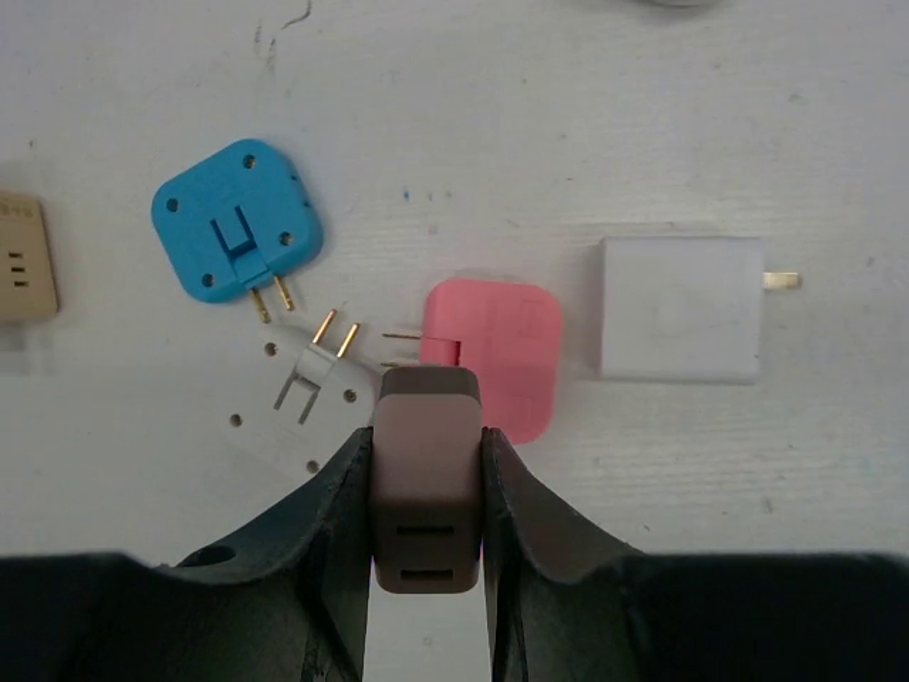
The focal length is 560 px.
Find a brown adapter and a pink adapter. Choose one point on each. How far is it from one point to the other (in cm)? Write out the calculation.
Brown adapter: at (428, 432), depth ~ 12.8 cm
Pink adapter: at (497, 330), depth ~ 22.1 cm
Difference across the image ~ 3.4 cm
Depth difference = 22.1 - 12.8 = 9.3 cm
Distance = sqrt(difference across the image**2 + depth difference**2) = sqrt(3.4**2 + 9.3**2) = 9.9 cm
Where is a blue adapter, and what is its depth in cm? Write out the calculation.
Pixel: (235, 219)
Opposite edges: (174, 270), (309, 203)
Size in the image = sqrt((309 - 174)**2 + (270 - 203)**2) = 151 px
Physical size ~ 6.6 cm
Depth = focal length * physical size / size in the image = 560 * 6.6 / 151 = 24.5 cm
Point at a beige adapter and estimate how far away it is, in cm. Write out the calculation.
Pixel: (26, 273)
Opposite edges: (29, 196), (29, 320)
Size in the image = 320 - 196 = 124 px
Physical size ~ 5.7 cm
Depth = focal length * physical size / size in the image = 560 * 5.7 / 124 = 25.7 cm
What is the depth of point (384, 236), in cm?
24.0
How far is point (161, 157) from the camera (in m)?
0.250
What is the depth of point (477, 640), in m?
0.250
